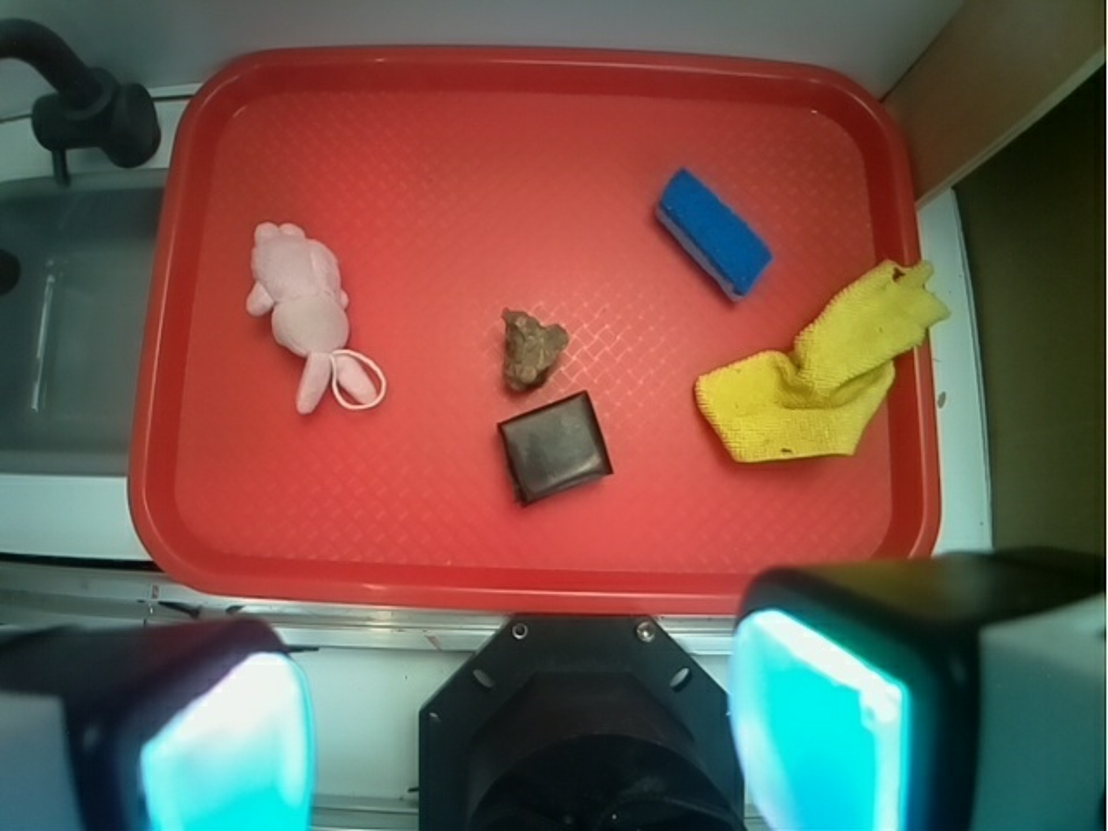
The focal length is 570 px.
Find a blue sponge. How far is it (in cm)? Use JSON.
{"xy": [715, 231], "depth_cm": 29.1}
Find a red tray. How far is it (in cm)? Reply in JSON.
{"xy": [521, 579], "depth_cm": 27.9}
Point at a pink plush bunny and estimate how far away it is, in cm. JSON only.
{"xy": [303, 310], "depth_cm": 27.0}
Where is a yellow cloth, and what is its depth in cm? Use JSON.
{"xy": [823, 369], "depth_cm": 26.9}
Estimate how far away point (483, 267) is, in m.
0.305
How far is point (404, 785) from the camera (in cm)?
27.6
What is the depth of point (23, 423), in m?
0.301
